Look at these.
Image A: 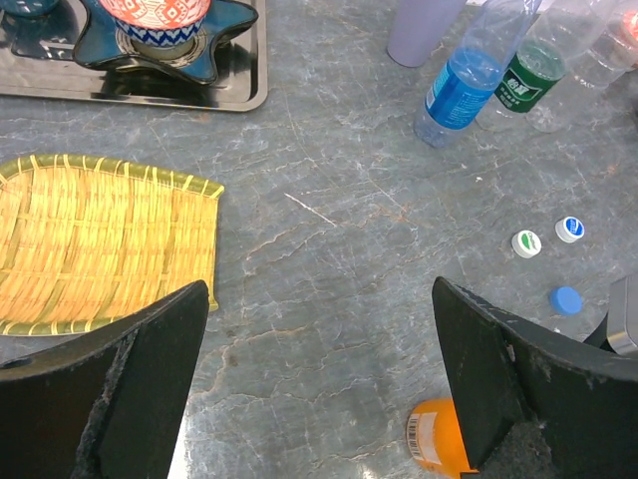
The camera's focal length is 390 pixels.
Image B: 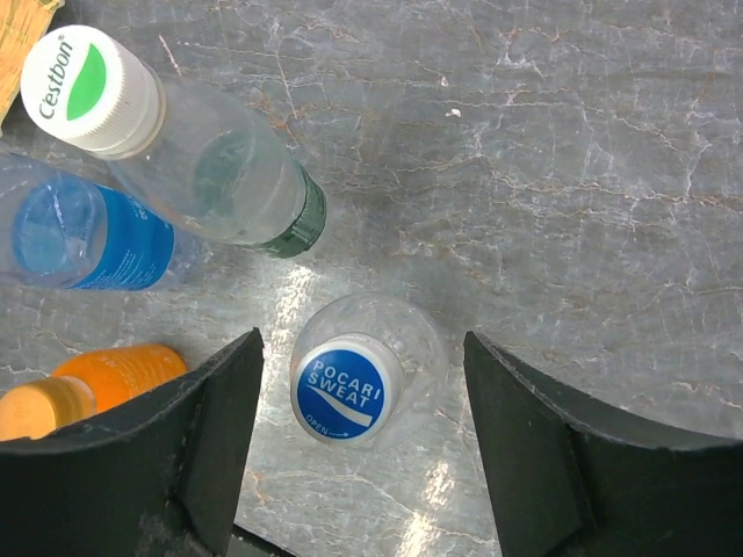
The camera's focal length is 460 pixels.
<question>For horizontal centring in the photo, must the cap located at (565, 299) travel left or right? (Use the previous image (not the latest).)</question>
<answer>left</answer>
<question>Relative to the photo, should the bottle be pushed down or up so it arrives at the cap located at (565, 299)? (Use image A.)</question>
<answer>down</answer>
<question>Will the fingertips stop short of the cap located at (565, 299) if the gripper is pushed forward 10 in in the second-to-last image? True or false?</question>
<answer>false</answer>
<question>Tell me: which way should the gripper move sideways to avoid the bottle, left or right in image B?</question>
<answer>right</answer>
